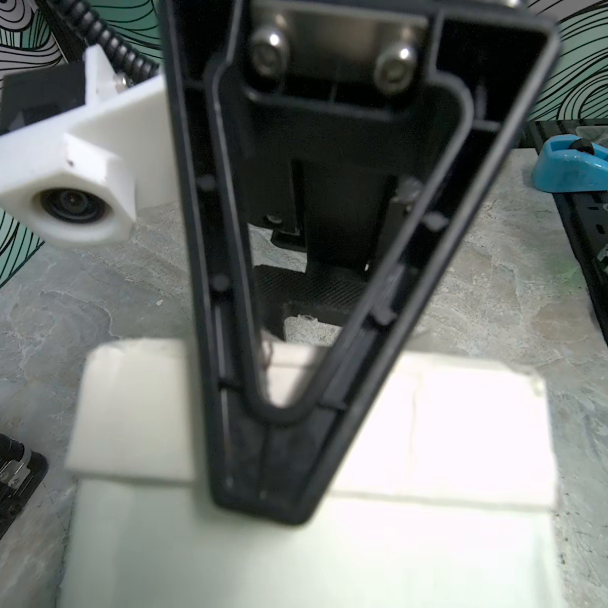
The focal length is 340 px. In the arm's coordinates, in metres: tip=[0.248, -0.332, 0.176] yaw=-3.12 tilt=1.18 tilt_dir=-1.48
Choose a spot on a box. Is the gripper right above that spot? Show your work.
Box: pixel (439, 552)
Spot straight below the gripper: (358, 572)
Error right in the picture ≈ 0.025 m
Error up in the picture ≈ -0.018 m, after correcting for the viewing angle (in raw pixels, the point is above the landing spot)
Picture right, in the arm's axes = (cos(yaw), sin(yaw)) = (cos(-3.12), sin(-3.12)) = (-1.000, -0.022)
Picture up, in the arm's axes = (-sin(yaw), cos(yaw)) = (0.022, -1.000)
Move = error right · picture right + error up · picture up = 0.025 · (-1.000, -0.022) + (-0.018) · (0.022, -1.000) = (-0.025, 0.017) m
New position = tip + move = (0.248, -0.332) + (-0.025, 0.017) = (0.223, -0.315) m
Distance to move = √((-0.025)² + 0.017²) = 0.030 m
Lined up (within 0.02 m)? 0.030 ≥ 0.02, so no
